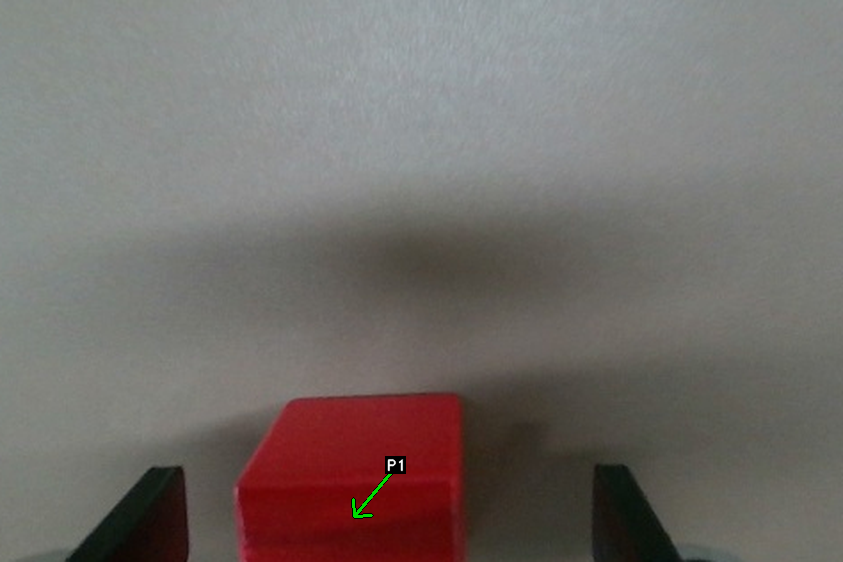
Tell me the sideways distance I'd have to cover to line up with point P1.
left: 6 mm
